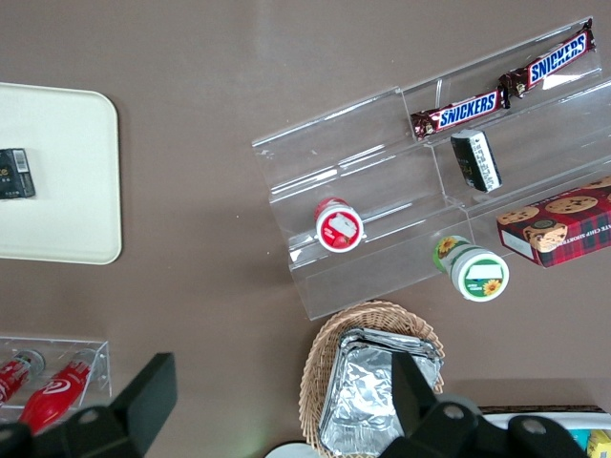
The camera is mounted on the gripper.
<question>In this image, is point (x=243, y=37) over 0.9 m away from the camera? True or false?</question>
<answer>false</answer>
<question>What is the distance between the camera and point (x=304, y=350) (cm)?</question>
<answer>Estimated at 65.1 cm.</answer>
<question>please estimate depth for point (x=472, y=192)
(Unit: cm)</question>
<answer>Looks like 57.6 cm.</answer>
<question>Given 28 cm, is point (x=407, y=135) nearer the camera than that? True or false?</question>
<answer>false</answer>
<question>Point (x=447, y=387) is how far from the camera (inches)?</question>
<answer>I'd estimate 26.3 in.</answer>
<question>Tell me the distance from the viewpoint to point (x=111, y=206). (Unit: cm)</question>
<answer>About 58.5 cm.</answer>
